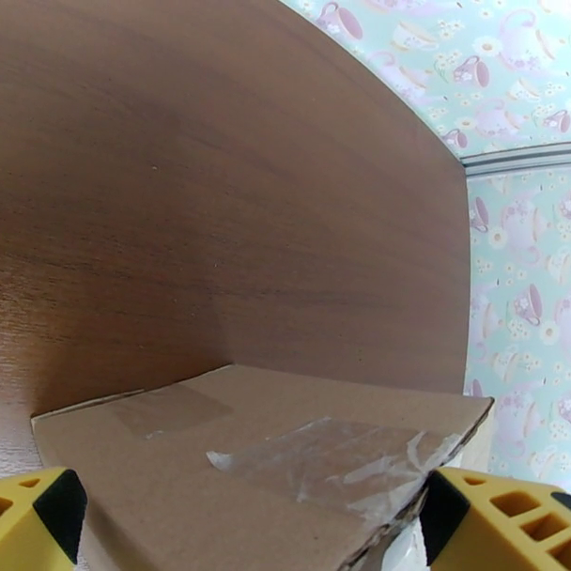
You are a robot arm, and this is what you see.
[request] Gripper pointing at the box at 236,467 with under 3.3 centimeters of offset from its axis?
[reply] Yes.
